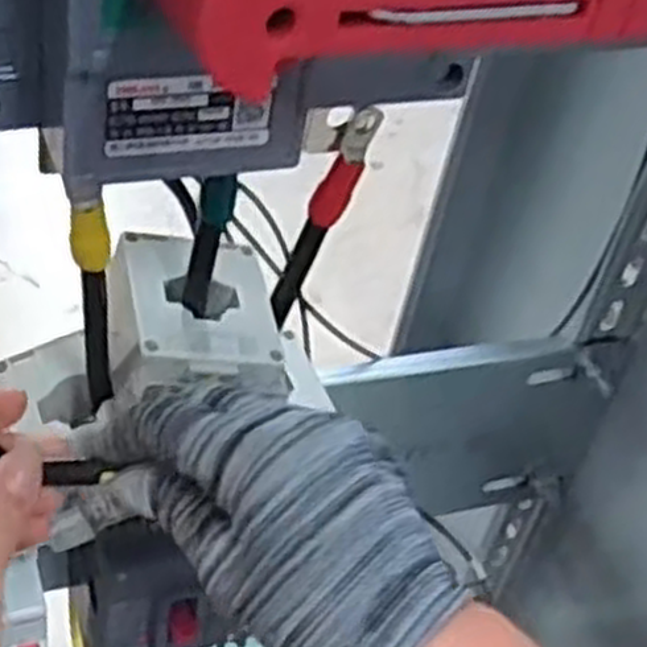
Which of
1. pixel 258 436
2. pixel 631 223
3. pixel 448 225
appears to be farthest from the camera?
pixel 448 225

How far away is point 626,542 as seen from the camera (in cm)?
62.9

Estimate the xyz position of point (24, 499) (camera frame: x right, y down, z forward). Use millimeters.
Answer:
(-107, 63, 365)

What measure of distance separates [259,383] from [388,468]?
0.215 feet

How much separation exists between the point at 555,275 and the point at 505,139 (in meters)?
0.10

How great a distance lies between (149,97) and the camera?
0.29 meters

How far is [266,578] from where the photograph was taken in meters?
0.34

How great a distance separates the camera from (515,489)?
25.66 inches

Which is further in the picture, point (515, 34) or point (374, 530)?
point (374, 530)

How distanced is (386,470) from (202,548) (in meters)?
0.07

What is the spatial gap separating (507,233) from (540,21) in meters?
0.45

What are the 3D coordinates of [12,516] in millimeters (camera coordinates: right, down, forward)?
(-109, 68, 357)

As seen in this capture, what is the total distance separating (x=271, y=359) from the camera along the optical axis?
41.5 centimetres

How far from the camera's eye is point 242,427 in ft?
1.13

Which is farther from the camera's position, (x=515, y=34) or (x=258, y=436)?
(x=258, y=436)

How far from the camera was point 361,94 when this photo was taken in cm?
38.2

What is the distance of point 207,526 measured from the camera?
359 mm

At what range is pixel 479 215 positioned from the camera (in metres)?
0.71

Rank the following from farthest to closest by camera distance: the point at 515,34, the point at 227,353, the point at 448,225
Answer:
the point at 448,225
the point at 227,353
the point at 515,34

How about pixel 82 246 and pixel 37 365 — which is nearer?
pixel 82 246

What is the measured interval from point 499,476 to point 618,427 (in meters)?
0.08

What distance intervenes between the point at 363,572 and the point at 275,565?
0.03 metres

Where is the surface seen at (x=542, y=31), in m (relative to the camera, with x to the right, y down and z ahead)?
(0.053, -0.072, 0.265)
